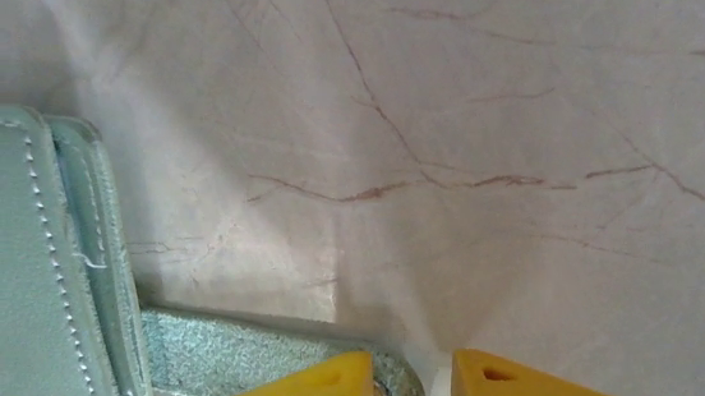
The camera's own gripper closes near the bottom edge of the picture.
[request] lateral offset of the card holder at (51, 303) from the gripper fingers?
[reply] 69 millimeters left.
[request] How far does the hand need to go straight ahead to be even with the card holder at (51, 303)?
[reply] Approximately 8 millimeters.
